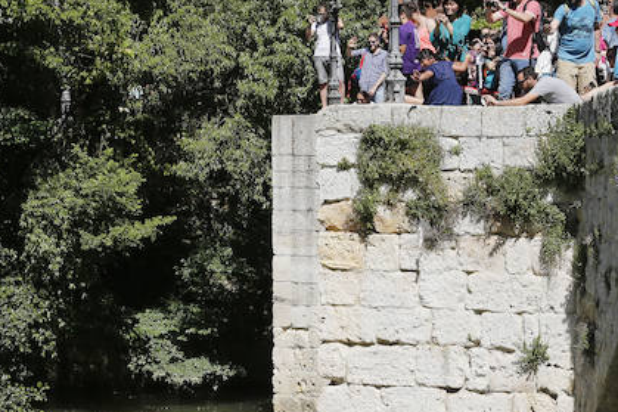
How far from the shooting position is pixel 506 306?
14524 mm

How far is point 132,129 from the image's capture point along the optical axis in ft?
89.7

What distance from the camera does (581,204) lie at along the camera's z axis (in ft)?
46.5

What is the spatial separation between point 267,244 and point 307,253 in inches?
141

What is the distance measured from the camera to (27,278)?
25234 millimetres

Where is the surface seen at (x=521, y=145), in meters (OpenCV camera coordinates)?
(1.83, -0.52, 14.58)

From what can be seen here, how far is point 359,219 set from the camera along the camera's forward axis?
15.0m

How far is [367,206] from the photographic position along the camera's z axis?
14.8 m

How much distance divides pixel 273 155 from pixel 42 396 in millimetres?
4827

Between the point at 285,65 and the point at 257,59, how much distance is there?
0.47m

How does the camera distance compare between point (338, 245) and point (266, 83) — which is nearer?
point (338, 245)

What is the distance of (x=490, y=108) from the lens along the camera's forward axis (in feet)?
48.0

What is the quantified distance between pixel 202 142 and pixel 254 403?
417 centimetres

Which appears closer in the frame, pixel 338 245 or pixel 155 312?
pixel 338 245

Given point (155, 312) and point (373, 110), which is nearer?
point (373, 110)

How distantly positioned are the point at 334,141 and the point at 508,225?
1.77 m

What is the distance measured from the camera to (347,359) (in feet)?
49.1

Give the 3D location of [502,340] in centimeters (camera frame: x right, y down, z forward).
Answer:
(167, 116, 1450)

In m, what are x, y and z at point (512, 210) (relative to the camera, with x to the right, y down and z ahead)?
(1.74, 0.04, 14.44)

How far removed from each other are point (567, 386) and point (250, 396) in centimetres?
1341

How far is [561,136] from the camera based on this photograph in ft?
46.9
